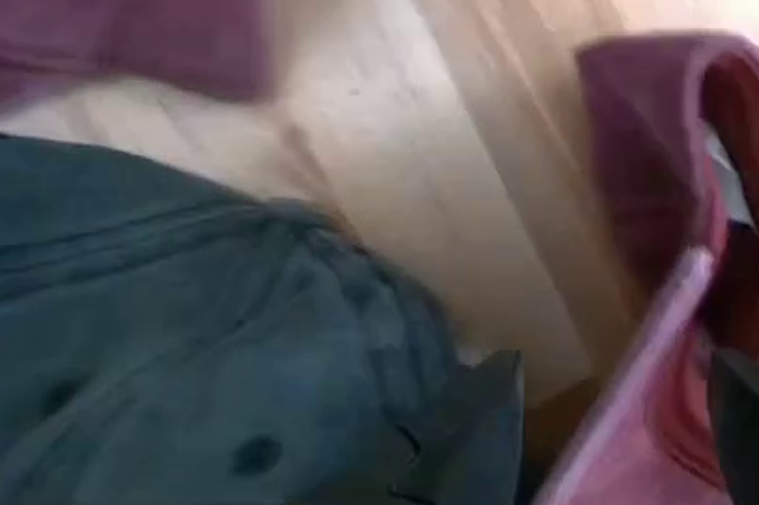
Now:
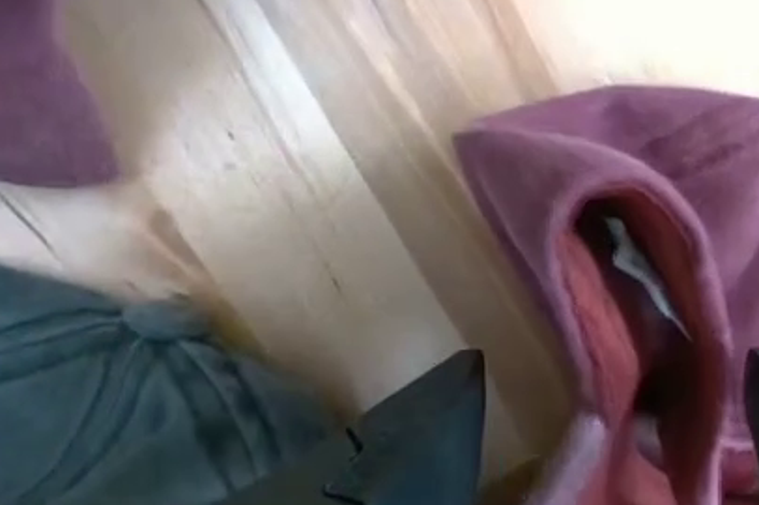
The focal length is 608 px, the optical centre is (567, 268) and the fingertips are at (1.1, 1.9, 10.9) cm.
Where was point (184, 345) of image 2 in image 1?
[319, 230]
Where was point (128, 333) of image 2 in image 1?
[271, 218]
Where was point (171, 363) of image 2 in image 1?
[310, 242]
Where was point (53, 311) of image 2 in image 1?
[207, 200]
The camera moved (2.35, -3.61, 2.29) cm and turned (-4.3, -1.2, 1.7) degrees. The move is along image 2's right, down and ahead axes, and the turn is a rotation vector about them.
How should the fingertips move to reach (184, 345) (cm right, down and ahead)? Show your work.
Match in image 1: (319, 230)
Lens distortion: small
Corrected for the turn = (319, 230) rotated by (4.3, 1.2, -1.7) degrees = (330, 192)
Shift in y = 192 − 345 = -153 px
Pixels from centre = 192 − 268 = -76 px
Depth = (focal length × move down − pixels from centre × move ahead) / shift = (608 × (-3.61) − (-76) × 2.29) / (-153) = (-2194.88 − (-174.04)) / (-153) = -2020.84 / (-153) = 13.2 cm
Right of the camera = (x − centre x) × depth / focal length = (184 − 567) × 13.2 / 608 = -8.3 cm
Down from the camera = (y − centre y) × depth / focal length = (345 − 268) × 13.2 / 608 = 1.7 cm
Offset = (right, down, depth) − fingertips = (-8.3, 1.7, 13.2) − (1.1, 1.9, 10.9) = (-9.4, -0.2, 2.3) cm
Is that point where the fingertips would close? no
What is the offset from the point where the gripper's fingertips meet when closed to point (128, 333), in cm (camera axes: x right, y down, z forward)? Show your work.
Match in image 1: (271, 218)
Lens distortion: small
Corrected for the turn = (271, 218) rotated by (4.3, 1.2, -1.7) degrees = (282, 181)
Shift in x = 282 − 128 = 154 px
Pixels from centre = 282 − 567 = -285 px
Depth = (focal length × move right − pixels from centre × move ahead) / shift = (608 × 2.35 − (-285) × 2.29) / 154 = (1428.8 − (-652.65)) / 154 = 2081.45 / 154 = 13.5 cm
Right of the camera ≈ -9.9 cm
Down from the camera ≈ 1.5 cm
Offset = (right, down, depth) − fingertips = (-9.9, 1.5, 13.5) − (1.1, 1.9, 10.9) = (-11.0, -0.4, 2.6) cm
Is that point where the fingertips would close? no
